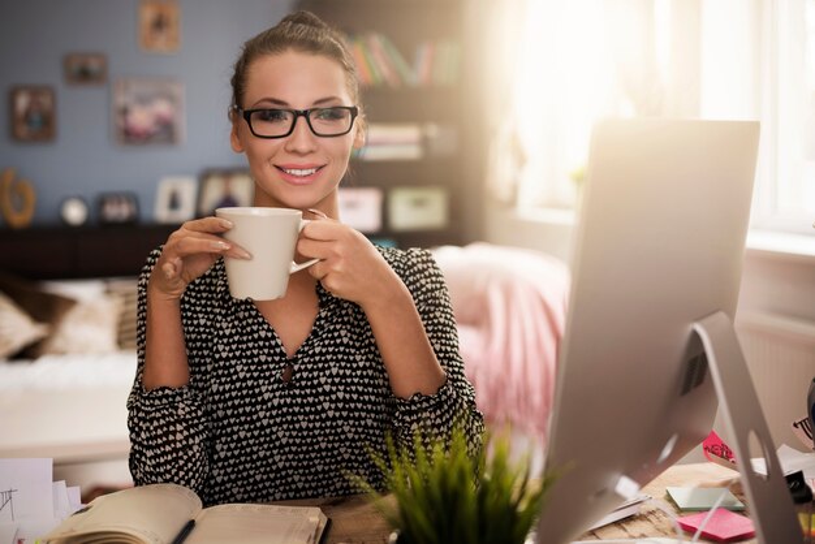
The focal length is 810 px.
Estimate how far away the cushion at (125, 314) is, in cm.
335.4
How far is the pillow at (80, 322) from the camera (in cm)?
323.4
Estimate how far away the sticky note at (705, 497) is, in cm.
95.9
